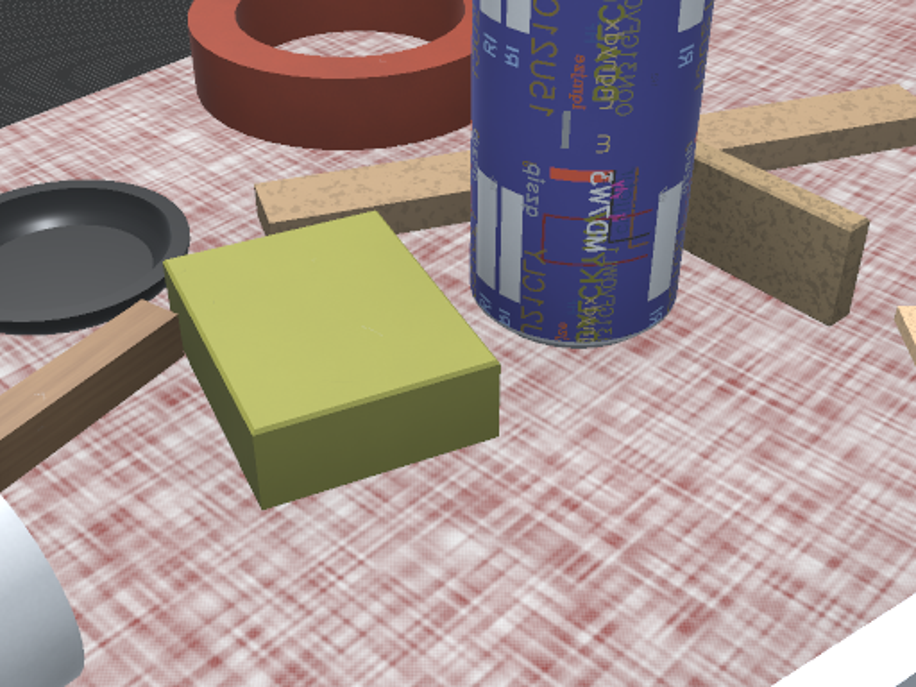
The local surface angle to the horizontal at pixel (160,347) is 90°.
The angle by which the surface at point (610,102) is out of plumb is 0°.
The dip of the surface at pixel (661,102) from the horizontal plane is 90°.
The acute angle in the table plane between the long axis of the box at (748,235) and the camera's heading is 41°.
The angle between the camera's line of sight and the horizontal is 37°.
